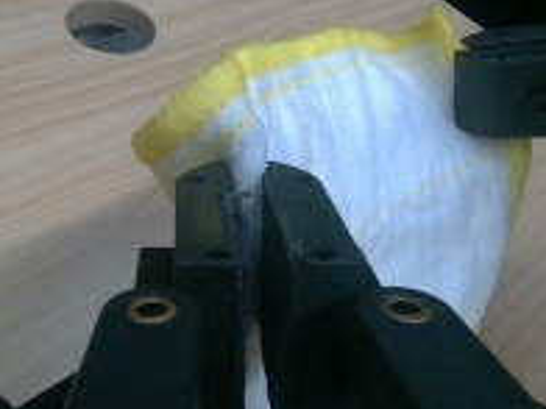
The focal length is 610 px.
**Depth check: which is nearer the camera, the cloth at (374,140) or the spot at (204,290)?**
the spot at (204,290)

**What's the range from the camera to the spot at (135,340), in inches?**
~2.6 inches

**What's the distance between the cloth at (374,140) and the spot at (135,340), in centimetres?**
~9.0 centimetres

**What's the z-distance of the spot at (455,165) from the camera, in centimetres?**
~16.4 centimetres

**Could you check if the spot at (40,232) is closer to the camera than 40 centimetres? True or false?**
true

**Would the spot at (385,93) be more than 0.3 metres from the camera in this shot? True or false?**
false

